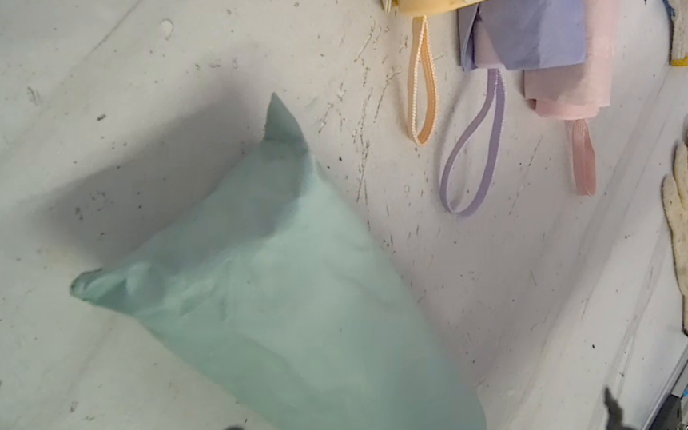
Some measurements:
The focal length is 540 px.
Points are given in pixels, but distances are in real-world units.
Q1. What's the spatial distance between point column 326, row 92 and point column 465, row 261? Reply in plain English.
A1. Straight-line distance, point column 326, row 92 to point column 465, row 261: 126 mm.

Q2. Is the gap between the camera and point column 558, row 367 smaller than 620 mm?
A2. yes

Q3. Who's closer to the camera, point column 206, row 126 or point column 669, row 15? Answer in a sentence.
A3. From the camera's viewpoint, the closer of point column 206, row 126 and point column 669, row 15 is point column 206, row 126.

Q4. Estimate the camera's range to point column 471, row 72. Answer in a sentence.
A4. The distance between the camera and point column 471, row 72 comes out to 274 mm.

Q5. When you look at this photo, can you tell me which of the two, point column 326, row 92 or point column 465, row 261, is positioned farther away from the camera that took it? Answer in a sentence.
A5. Of point column 326, row 92 and point column 465, row 261, the more distant from the viewpoint is point column 465, row 261.

